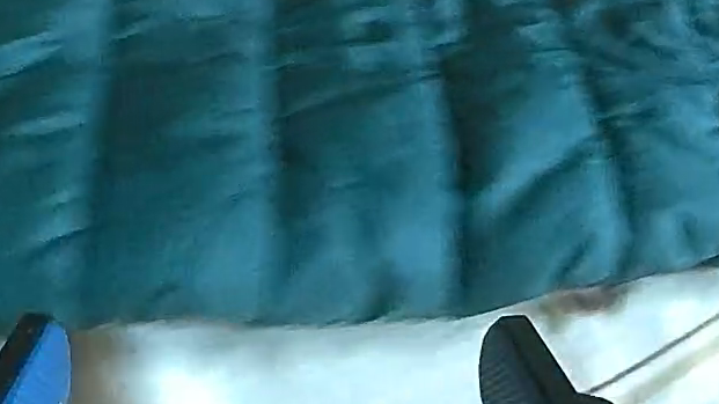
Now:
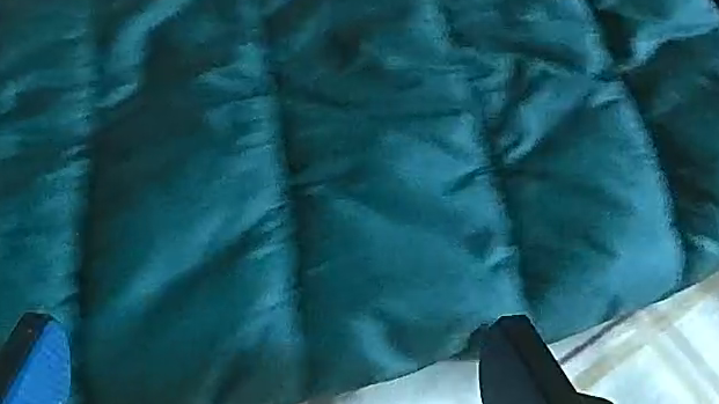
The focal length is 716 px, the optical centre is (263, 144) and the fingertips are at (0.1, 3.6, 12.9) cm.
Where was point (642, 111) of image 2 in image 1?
out of view
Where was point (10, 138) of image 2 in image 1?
[366, 57]
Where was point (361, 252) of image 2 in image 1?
[661, 171]
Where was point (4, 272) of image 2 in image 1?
[400, 156]
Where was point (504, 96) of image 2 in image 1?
out of view
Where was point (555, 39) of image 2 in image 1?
out of view
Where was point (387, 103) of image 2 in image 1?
[658, 68]
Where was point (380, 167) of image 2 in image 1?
[662, 112]
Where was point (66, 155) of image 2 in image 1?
[413, 77]
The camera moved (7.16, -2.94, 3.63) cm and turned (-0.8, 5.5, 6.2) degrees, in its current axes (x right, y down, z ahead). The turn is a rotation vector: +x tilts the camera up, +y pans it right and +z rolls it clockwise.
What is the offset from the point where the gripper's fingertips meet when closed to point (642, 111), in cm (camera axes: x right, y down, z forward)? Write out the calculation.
Match in image 1: out of view, so can't triangulate
Depth ≈ 17.3 cm
Right of the camera ≈ 10.2 cm
Down from the camera ≈ -0.9 cm
From the fingertips = (right, down, depth) - fingertips = (10.2, -0.9, 17.3) - (0.1, 3.6, 12.9) = (10.1, -4.5, 4.4) cm
If I closed now, would that point be between the fingertips? no
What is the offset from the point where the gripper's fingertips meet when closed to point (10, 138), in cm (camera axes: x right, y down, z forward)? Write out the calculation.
Match in image 1: (366, 57)
Lens distortion: small
Corrected for the turn = (366, 57) rotated by (0.8, -5.5, -6.2) degrees = (286, 41)
Shift in x = 286 - 10 = 276 px
Pixels from centre = 286 - 263 = 23 px
Depth = (focal length · move right - pixels from centre · move ahead) / shift = (716 · 7.16 - 23 · 3.63) / 276 = (5126.56 - 83.49) / 276 = 5043.07 / 276 = 18.3 cm
Right of the camera ≈ -6.8 cm
Down from the camera ≈ -0.2 cm
From the fingertips = (right, down, depth) - fingertips = (-6.8, -0.2, 18.3) - (0.1, 3.6, 12.9) = (-6.9, -3.8, 5.4) cm
If I closed now, would that point be between the fingertips? no
